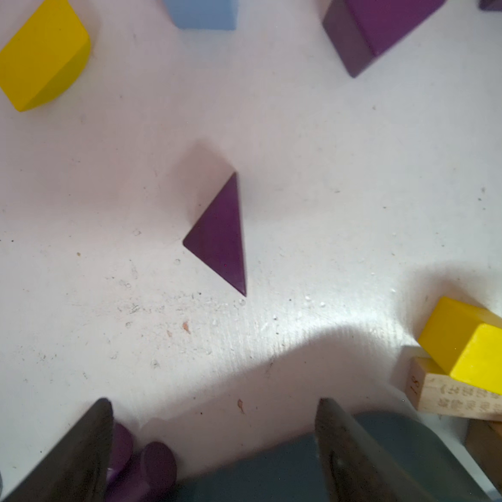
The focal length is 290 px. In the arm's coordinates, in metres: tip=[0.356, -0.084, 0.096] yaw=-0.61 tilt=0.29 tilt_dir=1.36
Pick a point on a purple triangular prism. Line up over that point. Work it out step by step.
Purple triangular prism: pixel (218, 236)
Spot straight below the gripper: (229, 310)
Gap right in the image: about -0.003 m
Gap up in the image: about 0.048 m
Image right, in the arm's axes = (cos(yaw), sin(yaw)) = (cos(-0.61), sin(-0.61)) = (0.820, -0.573)
Image up, in the arm's axes = (-sin(yaw), cos(yaw)) = (0.573, 0.820)
Move = gap right * image right + gap up * image up = -0.003 * (0.820, -0.573) + 0.048 * (0.573, 0.820) = (0.025, 0.041) m
New position = tip + move = (0.356, -0.084) + (0.025, 0.041) = (0.381, -0.043) m
Distance to move = sqrt(0.025^2 + 0.041^2) = 0.048 m
Lined up before moving (within 0.02 m)? 0.048 >= 0.02, so no
